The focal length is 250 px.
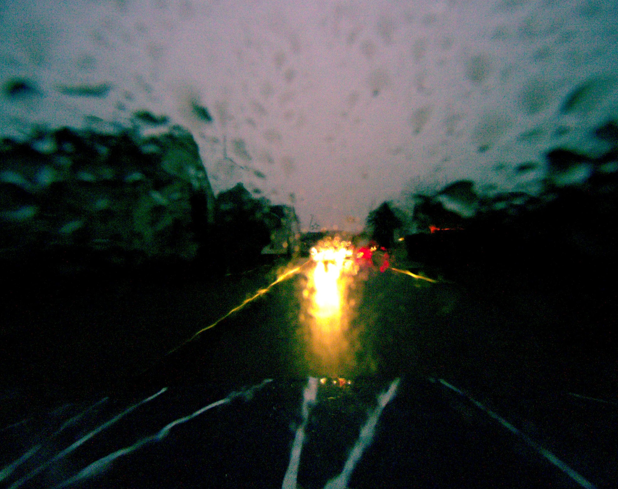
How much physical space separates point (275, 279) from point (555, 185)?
561 inches

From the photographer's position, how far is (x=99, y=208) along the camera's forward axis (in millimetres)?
13252

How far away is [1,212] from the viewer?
1369 centimetres

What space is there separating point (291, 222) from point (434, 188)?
1083 inches

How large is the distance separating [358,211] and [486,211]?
62.1 ft

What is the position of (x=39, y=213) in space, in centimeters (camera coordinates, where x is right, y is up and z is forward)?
(-1415, 159, 1355)

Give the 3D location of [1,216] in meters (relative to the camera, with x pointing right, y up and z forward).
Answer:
(-16.29, 1.46, 13.71)

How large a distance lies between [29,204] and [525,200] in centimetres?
5516

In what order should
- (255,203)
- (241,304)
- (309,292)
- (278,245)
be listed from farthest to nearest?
(278,245), (255,203), (309,292), (241,304)

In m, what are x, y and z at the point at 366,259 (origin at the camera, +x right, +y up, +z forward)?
(9.02, -2.34, 38.12)

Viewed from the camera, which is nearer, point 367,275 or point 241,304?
point 241,304

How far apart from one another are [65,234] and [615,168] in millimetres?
26733

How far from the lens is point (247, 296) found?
9.23 meters

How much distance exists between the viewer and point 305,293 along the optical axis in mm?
10027

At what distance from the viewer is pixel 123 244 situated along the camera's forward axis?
13128 millimetres

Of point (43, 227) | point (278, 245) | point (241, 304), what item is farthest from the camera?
point (278, 245)

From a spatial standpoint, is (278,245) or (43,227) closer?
(43,227)

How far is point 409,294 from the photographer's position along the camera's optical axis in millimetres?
9545

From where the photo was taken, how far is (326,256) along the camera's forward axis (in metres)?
30.4

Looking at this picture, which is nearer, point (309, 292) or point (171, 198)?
point (309, 292)

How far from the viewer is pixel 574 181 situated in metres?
10.6

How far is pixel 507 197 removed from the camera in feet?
134

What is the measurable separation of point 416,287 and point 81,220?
672 inches
